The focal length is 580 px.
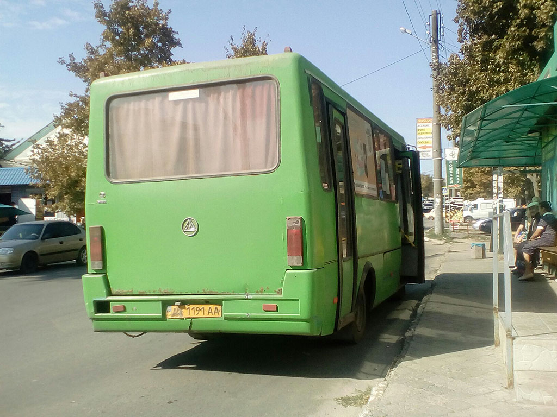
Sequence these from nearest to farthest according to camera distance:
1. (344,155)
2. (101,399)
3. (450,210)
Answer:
(101,399) < (344,155) < (450,210)

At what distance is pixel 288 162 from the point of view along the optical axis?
532 cm

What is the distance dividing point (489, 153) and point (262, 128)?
12617 millimetres

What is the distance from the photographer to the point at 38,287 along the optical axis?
13828mm

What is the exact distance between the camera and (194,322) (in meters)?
5.59

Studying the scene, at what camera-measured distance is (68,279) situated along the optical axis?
1548 centimetres

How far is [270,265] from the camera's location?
5363 millimetres

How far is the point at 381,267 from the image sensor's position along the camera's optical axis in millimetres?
8102

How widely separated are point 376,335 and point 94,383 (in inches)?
146

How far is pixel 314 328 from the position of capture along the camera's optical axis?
5.31m

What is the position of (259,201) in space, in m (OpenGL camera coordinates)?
(-0.18, 0.07, -5.41)

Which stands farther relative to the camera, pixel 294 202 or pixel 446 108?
pixel 446 108

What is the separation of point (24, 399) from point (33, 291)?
8.32 m

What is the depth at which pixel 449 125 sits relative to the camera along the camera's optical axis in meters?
20.5

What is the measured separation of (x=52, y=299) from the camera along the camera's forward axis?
11711 millimetres

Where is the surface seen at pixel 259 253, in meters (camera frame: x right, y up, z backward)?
(-0.18, -0.42, -5.40)

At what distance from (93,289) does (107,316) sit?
318mm

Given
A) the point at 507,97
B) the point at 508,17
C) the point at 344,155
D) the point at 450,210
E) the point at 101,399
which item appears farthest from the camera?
the point at 450,210

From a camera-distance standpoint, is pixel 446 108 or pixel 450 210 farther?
pixel 450 210

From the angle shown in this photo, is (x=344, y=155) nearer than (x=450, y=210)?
Yes

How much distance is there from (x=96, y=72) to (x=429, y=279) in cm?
1504

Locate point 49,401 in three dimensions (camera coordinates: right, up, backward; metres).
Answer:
(-2.08, -1.76, -5.25)

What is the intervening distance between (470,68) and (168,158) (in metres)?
15.1
